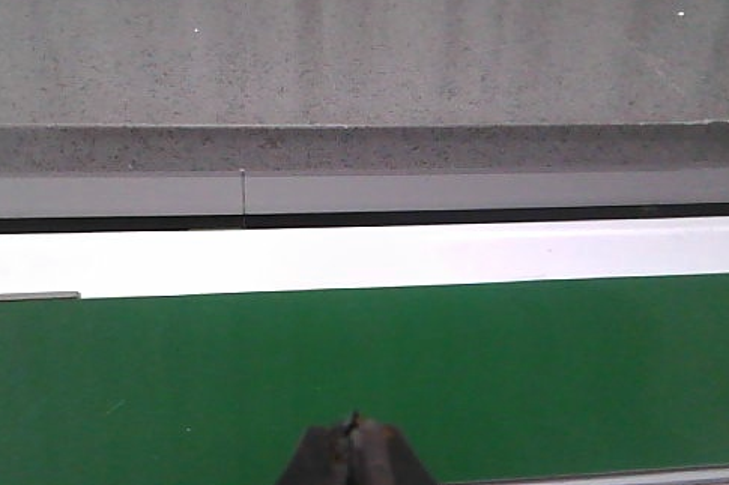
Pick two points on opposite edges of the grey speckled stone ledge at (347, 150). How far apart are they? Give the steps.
True span: about 3.5 cm
Endpoints: (347, 128), (347, 171)
Span in pixels = 171 - 128 = 43 px
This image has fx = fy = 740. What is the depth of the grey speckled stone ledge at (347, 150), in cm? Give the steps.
Distance from the camera = focal length * true span / span in pixels = 740 * 3.5 / 43 = 60.2 cm
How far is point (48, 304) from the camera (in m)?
0.431
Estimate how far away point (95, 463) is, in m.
0.348
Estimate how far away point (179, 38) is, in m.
0.667
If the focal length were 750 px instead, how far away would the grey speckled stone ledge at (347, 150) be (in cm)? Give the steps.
Distance from the camera = focal length * true span / span in pixels = 750 * 3.5 / 43 = 61.0 cm
